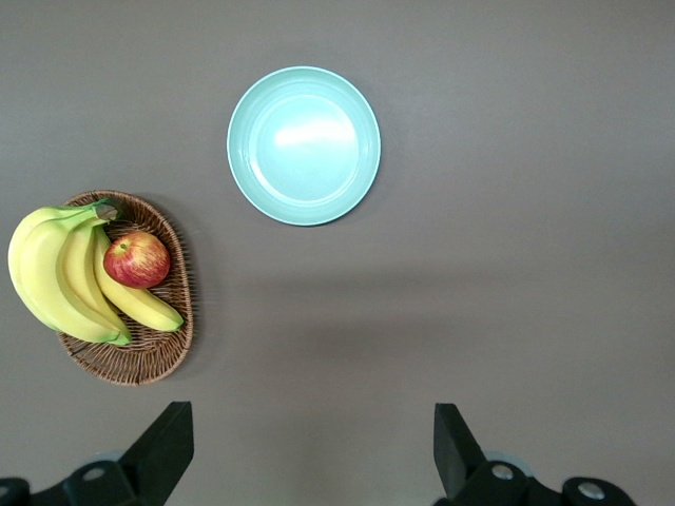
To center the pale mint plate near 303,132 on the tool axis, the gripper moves 0.040 metres to the left and 0.194 metres up.
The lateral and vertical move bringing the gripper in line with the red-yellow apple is 0.249 metres to the left and 0.027 metres up.
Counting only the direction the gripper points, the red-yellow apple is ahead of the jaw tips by 0.356 metres.
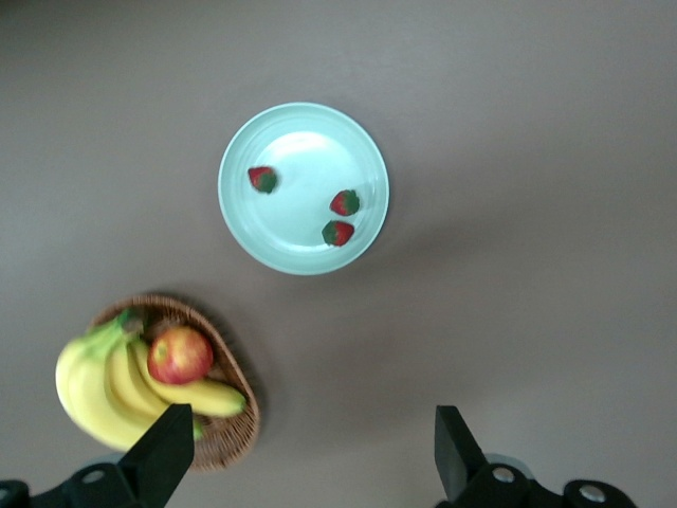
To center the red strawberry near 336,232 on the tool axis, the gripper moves 0.004 metres to the right and 0.065 metres up.
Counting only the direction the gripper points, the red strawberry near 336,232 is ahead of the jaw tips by 0.325 metres.
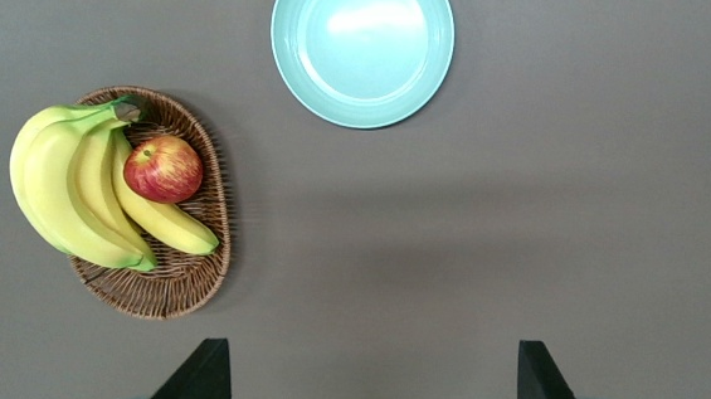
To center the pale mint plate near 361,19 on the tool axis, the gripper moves 0.040 metres to the left and 0.191 metres up.
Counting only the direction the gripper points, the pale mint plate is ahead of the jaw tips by 0.392 metres.
